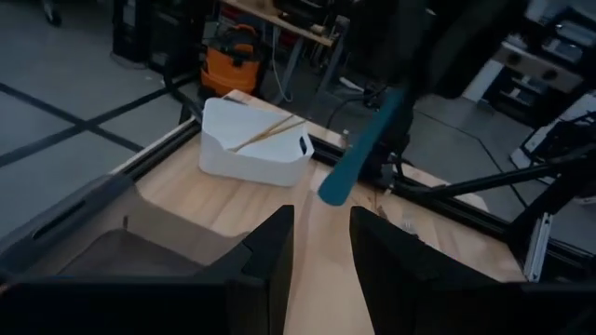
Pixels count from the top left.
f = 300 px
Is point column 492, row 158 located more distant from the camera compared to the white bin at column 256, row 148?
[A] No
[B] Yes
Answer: B
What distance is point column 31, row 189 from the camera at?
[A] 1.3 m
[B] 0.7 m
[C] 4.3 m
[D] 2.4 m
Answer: A
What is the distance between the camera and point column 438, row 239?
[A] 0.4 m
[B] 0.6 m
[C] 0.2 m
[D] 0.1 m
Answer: B
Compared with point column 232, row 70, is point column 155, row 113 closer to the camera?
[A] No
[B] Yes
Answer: B
